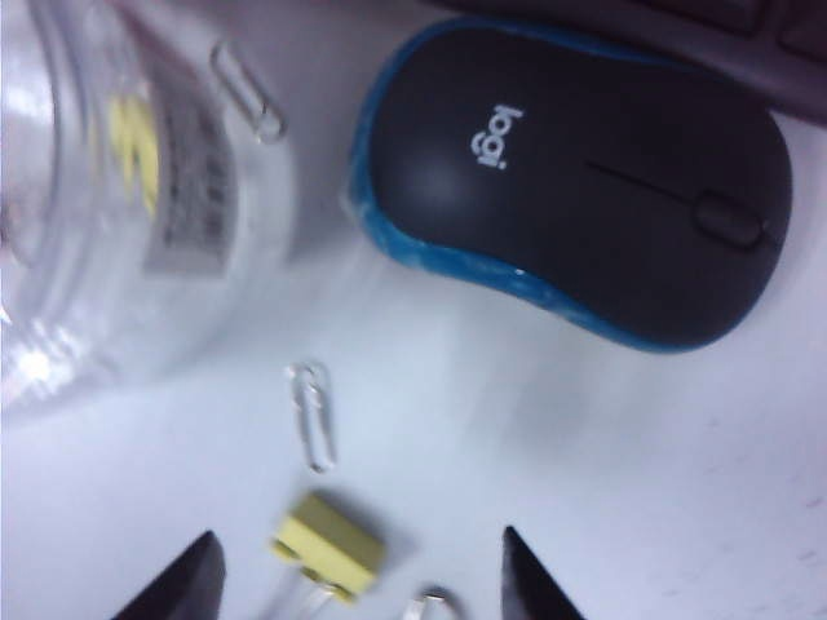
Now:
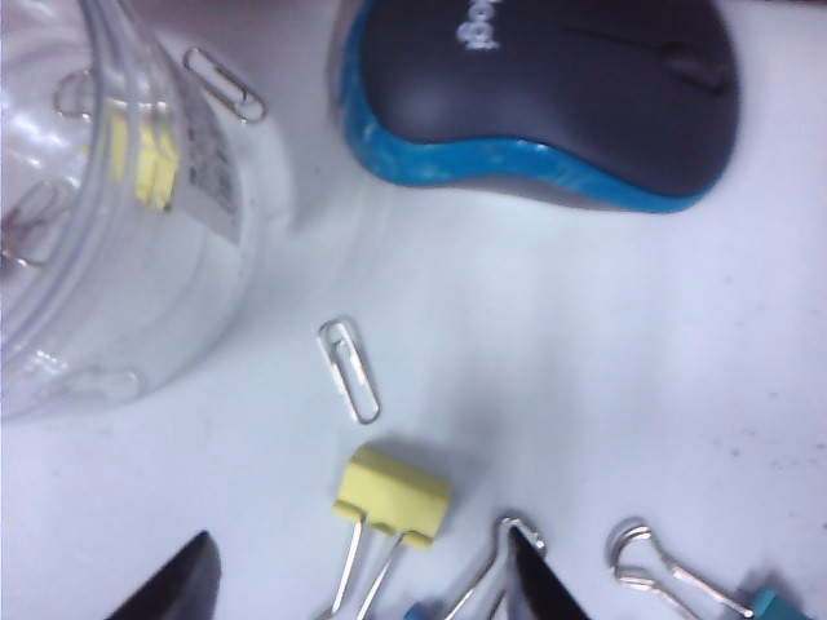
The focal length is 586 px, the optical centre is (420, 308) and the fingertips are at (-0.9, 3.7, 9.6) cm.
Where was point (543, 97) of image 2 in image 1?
[543, 231]
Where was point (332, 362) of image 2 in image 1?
[297, 404]
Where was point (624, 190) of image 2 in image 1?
[613, 330]
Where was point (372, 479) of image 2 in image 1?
[311, 527]
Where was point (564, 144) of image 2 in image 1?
[555, 279]
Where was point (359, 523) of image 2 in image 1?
[290, 565]
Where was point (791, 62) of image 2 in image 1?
out of view
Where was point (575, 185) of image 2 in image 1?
[563, 314]
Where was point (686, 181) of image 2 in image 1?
[686, 333]
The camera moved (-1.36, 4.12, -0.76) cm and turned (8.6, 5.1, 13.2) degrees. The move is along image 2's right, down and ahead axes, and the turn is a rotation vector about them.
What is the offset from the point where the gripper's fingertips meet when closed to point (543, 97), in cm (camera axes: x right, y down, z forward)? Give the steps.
In image 1: (543, 231)
Lens distortion: small
Corrected for the turn = (543, 231) rotated by (-8.6, -5.1, -13.2) degrees = (478, 300)
Parallax in y = 300 − 97 = 203 px
Pixels from centre = 300 − 308 = -8 px
Depth = (focal length × move down − pixels from centre × move ahead) / parallax = (586 × 4.12 − (-8) × (-0.76)) / 203 = (2414.32 − 6.08) / 203 = 2408.24 / 203 = 11.9 cm
Right of the camera = (x − centre x) × depth / focal length = (543 − 420) × 11.9 / 586 = 2.5 cm
Down from the camera = (y − centre y) × depth / focal length = (97 − 308) × 11.9 / 586 = -4.3 cm
From the fingertips = (right, down, depth) − fingertips = (2.5, -4.3, 11.9) − (-0.9, 3.7, 9.6) = (3.4, -8.0, 2.3) cm
Between the fingers? no
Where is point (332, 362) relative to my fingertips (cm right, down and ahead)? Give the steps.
In image 1: (297, 404)
Lens distortion: small
Corrected for the turn = (297, 404) rotated by (-8.6, -5.1, -13.2) degrees = (273, 534)
Parallax in y = 534 − 362 = 172 px
Pixels from centre = 534 − 308 = 226 px
Depth = (focal length × move down − pixels from centre × move ahead) / parallax = (586 × 4.12 − 226 × (-0.76)) / 172 = (2414.32 − (-171.76)) / 172 = 2586.08 / 172 = 15.0 cm
Right of the camera = (x − centre x) × depth / focal length = (332 − 420) × 15.0 / 586 = -2.3 cm
Down from the camera = (y − centre y) × depth / focal length = (362 − 308) × 15.0 / 586 = 1.4 cm
From the fingertips = (right, down, depth) − fingertips = (-2.3, 1.4, 15.0) − (-0.9, 3.7, 9.6) = (-1.4, -2.3, 5.4) cm
Between the fingers? no
